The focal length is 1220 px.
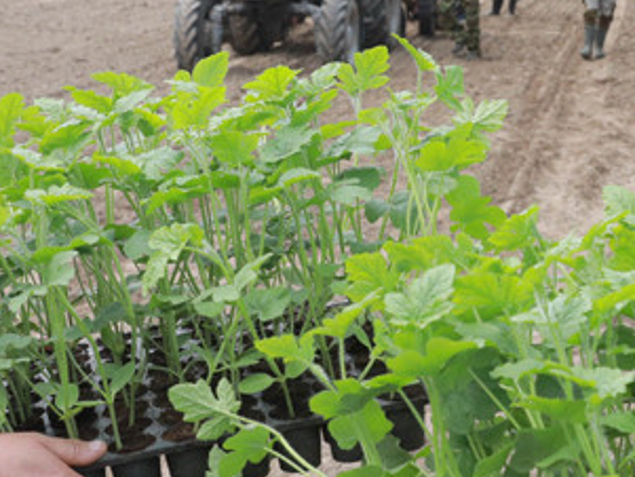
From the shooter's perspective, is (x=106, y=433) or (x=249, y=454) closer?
(x=249, y=454)

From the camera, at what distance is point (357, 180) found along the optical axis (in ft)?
6.70

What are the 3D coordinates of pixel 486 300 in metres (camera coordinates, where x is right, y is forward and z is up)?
(0.19, 1.37, -0.07)

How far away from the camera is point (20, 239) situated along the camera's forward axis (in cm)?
201

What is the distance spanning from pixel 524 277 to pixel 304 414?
727 millimetres

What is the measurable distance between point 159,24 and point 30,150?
15.0 m

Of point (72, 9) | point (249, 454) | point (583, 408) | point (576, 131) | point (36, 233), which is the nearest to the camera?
point (583, 408)

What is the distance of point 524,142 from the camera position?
9997mm

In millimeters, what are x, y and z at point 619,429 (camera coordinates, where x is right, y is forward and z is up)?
(354, 1402, -225)

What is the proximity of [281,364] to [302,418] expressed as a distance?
0.74ft

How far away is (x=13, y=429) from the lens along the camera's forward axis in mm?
2091

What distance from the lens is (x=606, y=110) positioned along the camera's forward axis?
11.2 m

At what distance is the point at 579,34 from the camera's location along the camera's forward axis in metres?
15.7

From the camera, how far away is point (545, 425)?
1.43 meters

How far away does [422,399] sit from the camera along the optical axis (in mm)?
1867

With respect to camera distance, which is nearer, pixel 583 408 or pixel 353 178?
pixel 583 408

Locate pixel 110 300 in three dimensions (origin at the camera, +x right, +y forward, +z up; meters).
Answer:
(-0.36, 2.26, -0.11)

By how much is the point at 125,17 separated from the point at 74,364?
52.0 ft

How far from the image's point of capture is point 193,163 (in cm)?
211

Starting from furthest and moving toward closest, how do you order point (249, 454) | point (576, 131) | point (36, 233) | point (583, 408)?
point (576, 131) → point (36, 233) → point (249, 454) → point (583, 408)

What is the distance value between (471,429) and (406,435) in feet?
1.53

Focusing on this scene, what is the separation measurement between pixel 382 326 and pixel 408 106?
72 centimetres

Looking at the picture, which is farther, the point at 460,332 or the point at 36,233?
the point at 36,233
